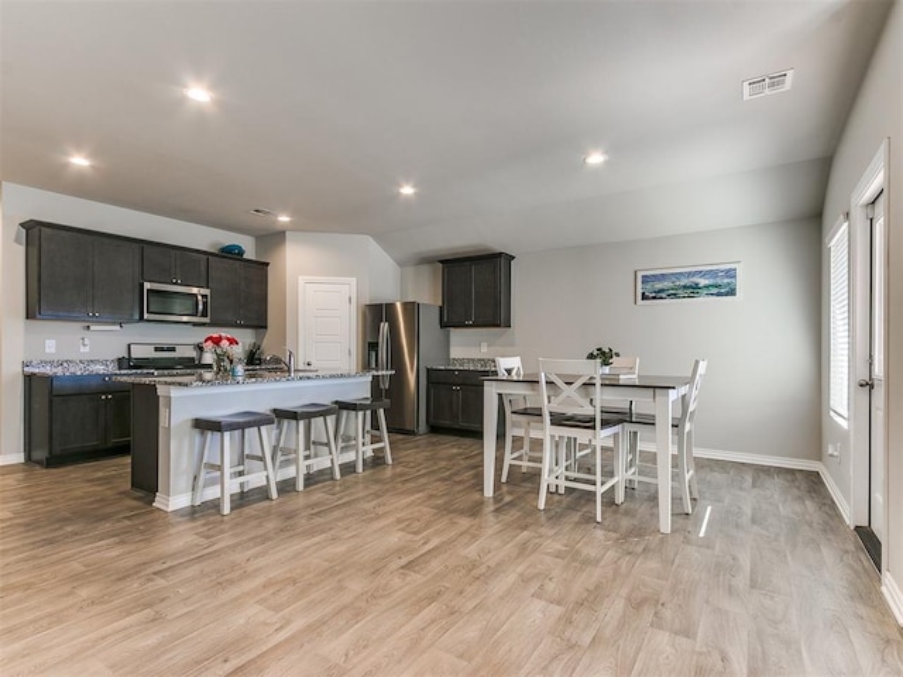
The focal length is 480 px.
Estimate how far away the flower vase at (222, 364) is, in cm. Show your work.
Endpoints: (223, 349), (222, 378)
Actual size ≈ 22.9 cm
Size in the image = √((223 - 222)² + (378 - 349)²) = 29 px
Distance from the camera = focal length × actual size / size in the image = 480 × 22.9 / 29 = 379.0 cm
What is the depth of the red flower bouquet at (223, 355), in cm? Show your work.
Endpoints: (220, 332), (220, 377)
Actual size ≈ 35.3 cm
Size in the image = 377 - 332 = 45 px
Distance from the camera = focal length × actual size / size in the image = 480 × 35.3 / 45 = 376.5 cm
